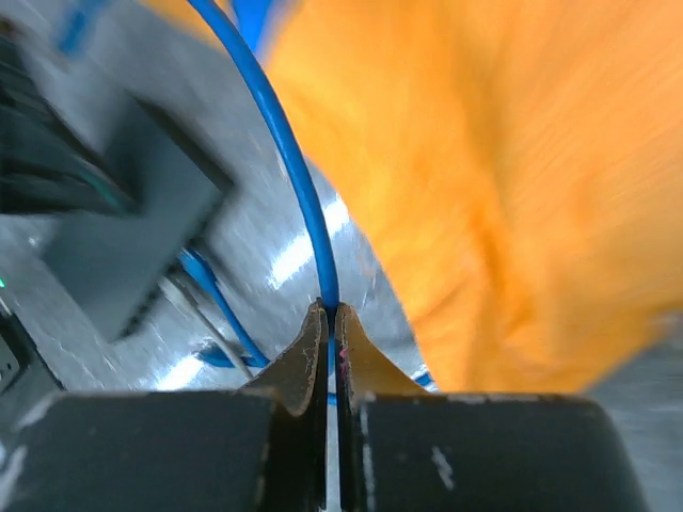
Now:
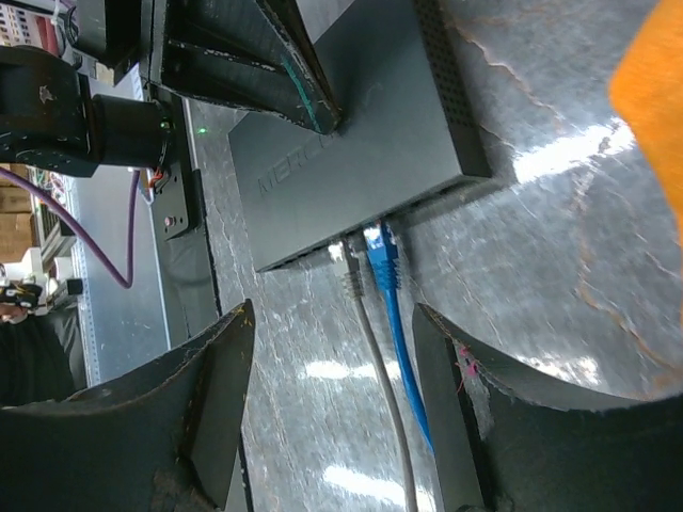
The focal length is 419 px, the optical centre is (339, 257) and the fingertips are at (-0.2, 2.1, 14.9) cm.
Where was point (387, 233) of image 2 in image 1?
[198, 256]
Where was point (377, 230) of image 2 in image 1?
[190, 257]
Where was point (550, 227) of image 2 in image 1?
[279, 195]
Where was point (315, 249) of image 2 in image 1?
[150, 296]
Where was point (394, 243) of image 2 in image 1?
[205, 260]
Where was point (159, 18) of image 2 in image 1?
out of view
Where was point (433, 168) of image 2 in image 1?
[201, 194]
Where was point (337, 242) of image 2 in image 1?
[167, 283]
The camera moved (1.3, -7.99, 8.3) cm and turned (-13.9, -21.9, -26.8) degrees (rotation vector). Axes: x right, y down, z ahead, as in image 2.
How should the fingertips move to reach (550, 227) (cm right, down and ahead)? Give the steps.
In image 1: (279, 195)
Lens distortion: small
Without the rotation = (279, 195) rotated by (13.9, 21.9, 26.8) degrees = (502, 100)
Disparity in y = 100 − 227 = -127 px
Pixels from centre = 100 − 257 = -157 px
Depth = (focal length × move down − pixels from centre × move ahead) ÷ disparity = (419 × (-7.99) − (-157) × 8.3) ÷ (-127) = (-3347.81 − (-1303.1)) ÷ (-127) = -2044.71 ÷ (-127) = 16.1 cm
Right of the camera = (x − centre x) × depth ÷ focal length = (550 − 339) × 16.1 ÷ 419 = 8.1 cm
Down from the camera = (y − centre y) × depth ÷ focal length = (227 − 257) × 16.1 ÷ 419 = -1.2 cm
Offset = (right, down, depth) − fingertips = (8.1, -1.2, 16.1) − (-0.2, 2.1, 14.9) = (8.3, -3.3, 1.2) cm
Would closing now pinch that exact spot? no
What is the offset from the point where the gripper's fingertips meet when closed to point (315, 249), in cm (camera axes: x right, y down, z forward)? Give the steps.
In image 1: (150, 296)
Lens distortion: small
Without the rotation = (150, 296) rotated by (13.9, 21.9, 26.8) degrees = (340, 149)
Disparity in y = 149 − 249 = -100 px
Pixels from centre = 149 − 257 = -108 px
Depth = (focal length × move down − pixels from centre × move ahead) ÷ disparity = (419 × (-7.99) − (-108) × 8.3) ÷ (-100) = (-3347.81 − (-896.4)) ÷ (-100) = -2451.41 ÷ (-100) = 24.5 cm
Right of the camera = (x − centre x) × depth ÷ focal length = (315 − 339) × 24.5 ÷ 419 = -1.4 cm
Down from the camera = (y − centre y) × depth ÷ focal length = (249 − 257) × 24.5 ÷ 419 = -0.5 cm
Offset = (right, down, depth) − fingertips = (-1.4, -0.5, 24.5) − (-0.2, 2.1, 14.9) = (-1.2, -2.6, 9.6) cm
Would closing now pinch that exact spot? no
